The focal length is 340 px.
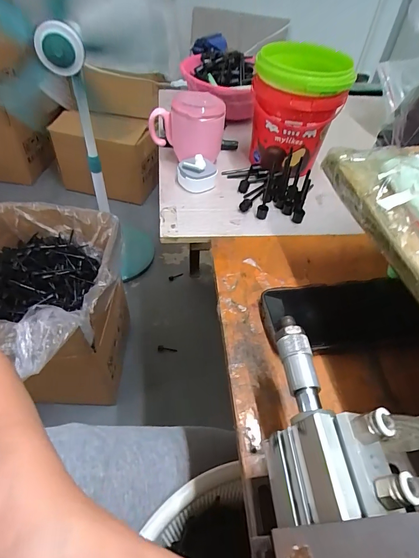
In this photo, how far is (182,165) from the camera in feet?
1.620

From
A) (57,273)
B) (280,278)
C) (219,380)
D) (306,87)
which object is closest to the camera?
(280,278)

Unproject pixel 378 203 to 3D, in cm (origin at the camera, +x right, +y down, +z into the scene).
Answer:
(13.6, -6.1, 27.2)

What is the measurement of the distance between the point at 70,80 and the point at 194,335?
810 mm

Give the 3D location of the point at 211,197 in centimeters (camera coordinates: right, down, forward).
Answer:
(0.3, -12.1, 49.9)

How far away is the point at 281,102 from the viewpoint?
457 millimetres

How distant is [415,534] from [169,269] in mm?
1250

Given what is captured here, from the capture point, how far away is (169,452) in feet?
1.422

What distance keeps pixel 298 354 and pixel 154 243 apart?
1.517 metres

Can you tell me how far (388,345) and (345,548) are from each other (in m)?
0.211

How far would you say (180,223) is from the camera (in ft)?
1.494

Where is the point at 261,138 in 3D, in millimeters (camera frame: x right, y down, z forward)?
(81, -217, 522)

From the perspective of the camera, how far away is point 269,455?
0.701ft

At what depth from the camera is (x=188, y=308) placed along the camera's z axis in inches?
47.68

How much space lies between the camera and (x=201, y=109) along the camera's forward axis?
48.0cm

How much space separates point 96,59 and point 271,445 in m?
0.988

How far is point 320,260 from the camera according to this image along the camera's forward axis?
0.409 meters

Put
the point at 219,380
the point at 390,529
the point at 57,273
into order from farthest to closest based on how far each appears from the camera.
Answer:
the point at 219,380 → the point at 57,273 → the point at 390,529

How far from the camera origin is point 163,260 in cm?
139.2

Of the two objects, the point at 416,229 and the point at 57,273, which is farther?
the point at 57,273

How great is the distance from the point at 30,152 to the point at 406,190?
1751 mm

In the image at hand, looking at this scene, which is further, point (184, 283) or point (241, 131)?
point (184, 283)
